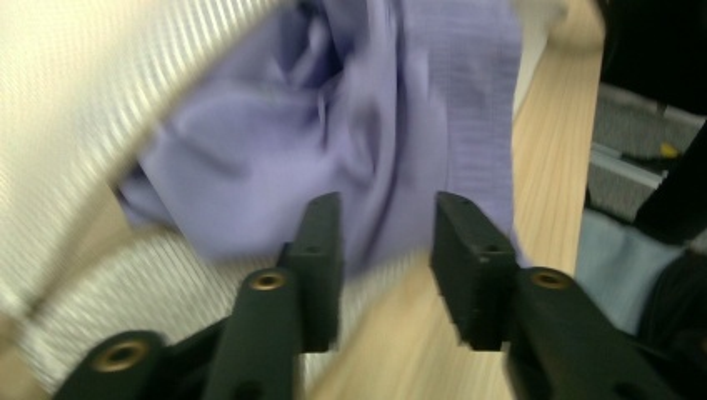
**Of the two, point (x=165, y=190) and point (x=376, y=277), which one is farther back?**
point (x=376, y=277)

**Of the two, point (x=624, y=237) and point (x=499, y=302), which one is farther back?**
point (x=624, y=237)

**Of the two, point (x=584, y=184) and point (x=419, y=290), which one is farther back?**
point (x=584, y=184)

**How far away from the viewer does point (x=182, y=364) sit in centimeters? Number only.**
6.1

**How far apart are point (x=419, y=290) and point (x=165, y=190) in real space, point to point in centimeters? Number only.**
11.7

